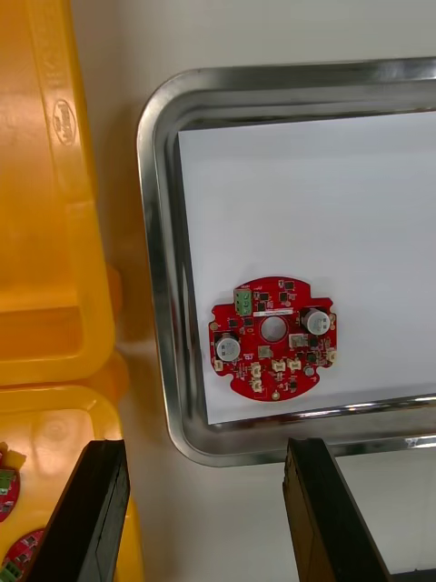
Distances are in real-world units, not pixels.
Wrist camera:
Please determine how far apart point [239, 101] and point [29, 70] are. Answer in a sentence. My estimate is 5 inches.
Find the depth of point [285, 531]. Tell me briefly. About 12 inches from the camera.
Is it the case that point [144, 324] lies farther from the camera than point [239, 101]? yes
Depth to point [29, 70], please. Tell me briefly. Maybe 8 inches.
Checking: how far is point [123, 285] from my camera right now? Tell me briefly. Approximately 10 inches.
